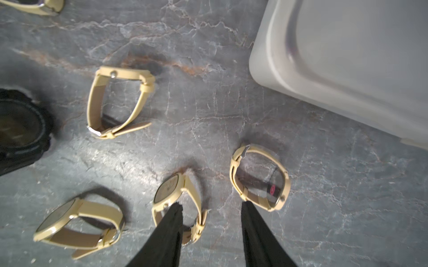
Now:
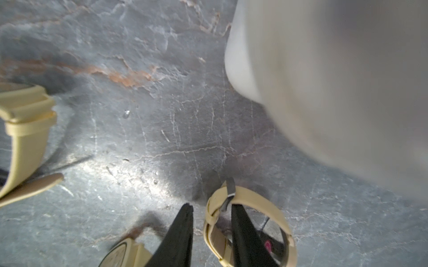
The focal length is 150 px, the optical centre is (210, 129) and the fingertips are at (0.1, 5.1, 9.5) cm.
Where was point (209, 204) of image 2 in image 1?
[234, 154]
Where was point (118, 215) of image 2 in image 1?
[173, 156]
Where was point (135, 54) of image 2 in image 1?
[197, 56]
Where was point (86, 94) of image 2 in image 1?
[167, 77]
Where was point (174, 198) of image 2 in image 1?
[209, 149]
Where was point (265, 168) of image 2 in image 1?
[270, 134]
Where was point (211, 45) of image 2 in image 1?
[240, 53]
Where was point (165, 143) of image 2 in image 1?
[207, 111]
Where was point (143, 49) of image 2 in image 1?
[202, 54]
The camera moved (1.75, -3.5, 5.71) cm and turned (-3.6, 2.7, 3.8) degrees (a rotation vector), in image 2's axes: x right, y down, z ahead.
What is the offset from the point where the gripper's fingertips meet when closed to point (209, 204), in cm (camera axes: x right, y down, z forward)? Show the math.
In image 1: (234, 154)
Lens distortion: small
Corrected for the turn = (234, 154) rotated by (3.6, -2.7, -3.8) degrees = (228, 143)
Shift in y = 143 - 204 = -61 px
Pixels from centre = 143 - 129 = 14 px
Depth = (focal length * move down - pixels from centre * move ahead) / shift = (150 * (-3.5) - 14 * 5.71) / (-61) = (-525 - 79.94) / (-61) = -604.94 / (-61) = 9.9 cm
Right of the camera ~ -0.1 cm
Down from the camera ~ 4.7 cm
From the fingertips = (right, down, depth) - fingertips = (-0.1, 4.7, 9.9) - (0.1, 5.1, 9.5) = (-0.2, -0.4, 0.4) cm
Is that point where the fingertips would close? maybe
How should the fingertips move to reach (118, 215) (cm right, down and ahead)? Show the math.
In image 1: (173, 156)
Lens distortion: small
Corrected for the turn = (173, 156) rotated by (3.6, -2.7, -3.8) degrees = (167, 149)
Shift in y = 149 - 215 = -66 px
Pixels from centre = 149 - 129 = 20 px
Depth = (focal length * move down - pixels from centre * move ahead) / shift = (150 * (-3.5) - 20 * 5.71) / (-66) = (-525 - 114.2) / (-66) = -639.2 / (-66) = 9.7 cm
Right of the camera ~ -6.0 cm
Down from the camera ~ 5.2 cm
From the fingertips = (right, down, depth) - fingertips = (-6.0, 5.2, 9.7) - (0.1, 5.1, 9.5) = (-6.1, 0.1, 0.2) cm
Is that point where the fingertips would close? no
